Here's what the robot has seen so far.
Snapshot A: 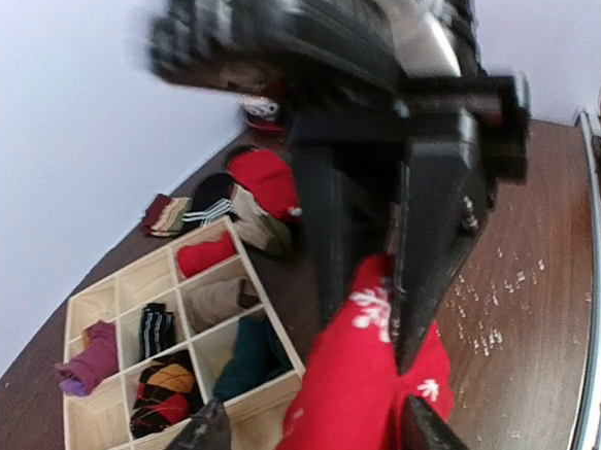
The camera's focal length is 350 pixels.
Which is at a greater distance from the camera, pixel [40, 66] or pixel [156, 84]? pixel [156, 84]
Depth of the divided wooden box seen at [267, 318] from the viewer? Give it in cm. about 32.6 cm
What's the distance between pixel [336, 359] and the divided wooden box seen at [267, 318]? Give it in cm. about 24.5 cm
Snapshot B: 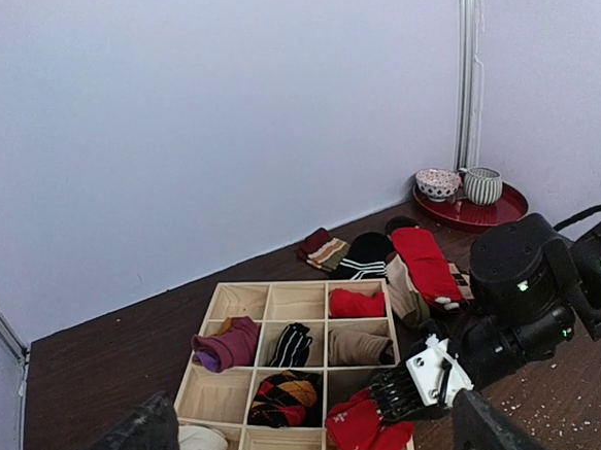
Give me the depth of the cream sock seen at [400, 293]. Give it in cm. about 52.8 cm
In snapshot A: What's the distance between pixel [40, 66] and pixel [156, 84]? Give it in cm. about 23.3 cm
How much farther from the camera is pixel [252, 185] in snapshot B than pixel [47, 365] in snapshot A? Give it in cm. 24.9 cm
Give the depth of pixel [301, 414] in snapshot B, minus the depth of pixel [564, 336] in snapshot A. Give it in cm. 7.9 cm
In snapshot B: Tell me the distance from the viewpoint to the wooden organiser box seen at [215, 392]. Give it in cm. about 42.0 cm
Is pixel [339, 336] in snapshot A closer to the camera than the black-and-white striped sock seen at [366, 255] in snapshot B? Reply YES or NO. YES
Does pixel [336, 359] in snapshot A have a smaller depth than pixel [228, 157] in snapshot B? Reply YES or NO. YES
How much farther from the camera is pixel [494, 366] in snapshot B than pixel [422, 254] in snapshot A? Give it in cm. 14.2 cm
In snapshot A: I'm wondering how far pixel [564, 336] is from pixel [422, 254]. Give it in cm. about 29.6 cm
